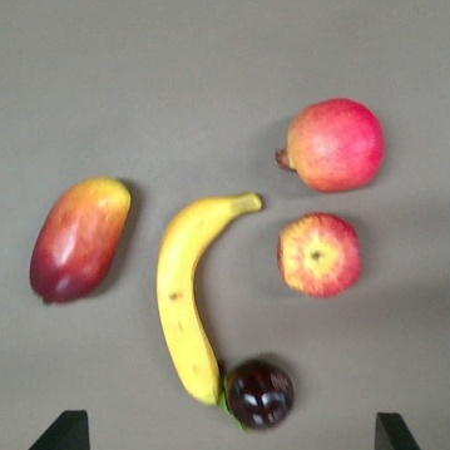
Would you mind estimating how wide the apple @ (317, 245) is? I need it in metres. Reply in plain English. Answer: Approximately 0.064 m.
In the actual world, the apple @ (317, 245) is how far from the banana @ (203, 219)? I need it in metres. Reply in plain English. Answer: That's roughly 0.101 m.
